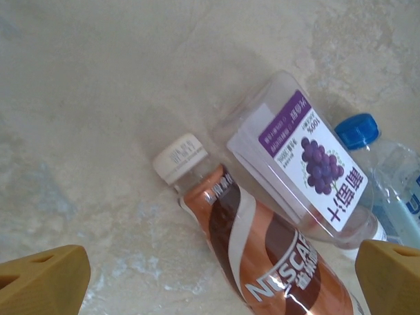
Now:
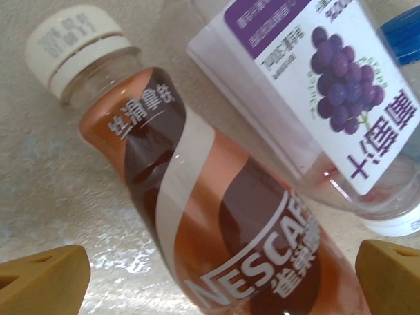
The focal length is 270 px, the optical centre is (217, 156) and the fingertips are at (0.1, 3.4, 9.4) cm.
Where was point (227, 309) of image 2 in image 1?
[268, 300]
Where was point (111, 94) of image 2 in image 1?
[204, 181]
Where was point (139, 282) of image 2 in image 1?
[199, 300]
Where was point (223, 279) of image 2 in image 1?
[269, 279]
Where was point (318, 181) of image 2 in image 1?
[311, 224]
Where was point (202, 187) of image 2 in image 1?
[253, 231]
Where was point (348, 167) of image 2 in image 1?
[328, 214]
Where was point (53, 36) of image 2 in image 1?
[176, 153]
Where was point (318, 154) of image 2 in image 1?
[310, 208]
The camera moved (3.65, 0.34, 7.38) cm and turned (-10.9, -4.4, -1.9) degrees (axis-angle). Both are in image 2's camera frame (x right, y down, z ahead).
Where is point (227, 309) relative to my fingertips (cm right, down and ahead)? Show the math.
Same point in image 1: (268, 300)
Lens distortion: small
Corrected for the turn = (268, 300) rotated by (10.9, 4.4, 1.9) degrees = (281, 243)
Parallax in y = 243 − 309 = -66 px
Pixels from centre = 243 − 156 = 87 px
Depth = (focal length × move down − pixels from centre × move ahead) / parallax = (270 × 0.34 − 87 × 7.38) / (-66) = (91.8 − 642.06) / (-66) = -550.26 / (-66) = 8.3 cm
Right of the camera = (x − centre x) × depth / focal length = (227 − 217) × 8.3 / 270 = 0.3 cm
Down from the camera = (y − centre y) × depth / focal length = (309 − 156) × 8.3 / 270 = 4.7 cm
From the fingertips = (right, down, depth) − fingertips = (0.3, 4.7, 8.3) − (0.1, 3.4, 9.4) = (0.2, 1.3, -1.1) cm
Between the fingers? yes
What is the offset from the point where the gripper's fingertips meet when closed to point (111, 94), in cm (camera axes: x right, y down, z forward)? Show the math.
Same point in image 1: (204, 181)
Lens distortion: small
Corrected for the turn = (204, 181) rotated by (10.9, 4.4, 1.9) degrees = (225, 129)
Parallax in x = 225 − 111 = 114 px
Pixels from centre = 225 − 217 = 8 px
Depth = (focal length × move right − pixels from centre × move ahead) / parallax = (270 × 3.65 − 8 × 7.38) / 114 = (985.5 − 59.04) / 114 = 926.46 / 114 = 8.1 cm
Right of the camera = (x − centre x) × depth / focal length = (111 − 217) × 8.1 / 270 = -3.2 cm
Down from the camera = (y − centre y) × depth / focal length = (94 − 156) × 8.1 / 270 = -1.9 cm
From the fingertips = (right, down, depth) − fingertips = (-3.2, -1.9, 8.1) − (0.1, 3.4, 9.4) = (-3.3, -5.3, -1.3) cm
Between the fingers? no
